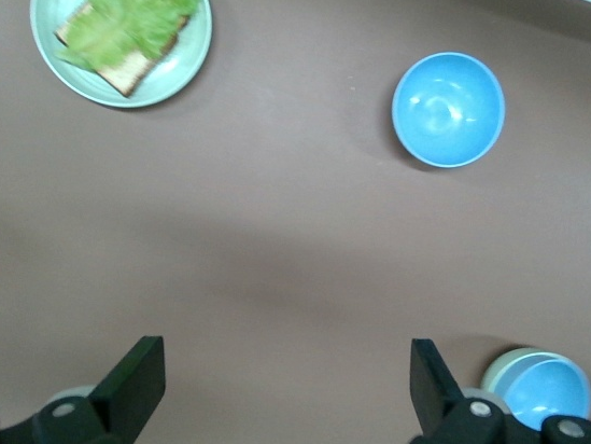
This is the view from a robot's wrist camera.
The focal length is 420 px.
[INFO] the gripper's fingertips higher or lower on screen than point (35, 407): higher
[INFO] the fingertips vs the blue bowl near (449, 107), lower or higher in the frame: lower
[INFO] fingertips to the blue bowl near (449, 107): 45 cm
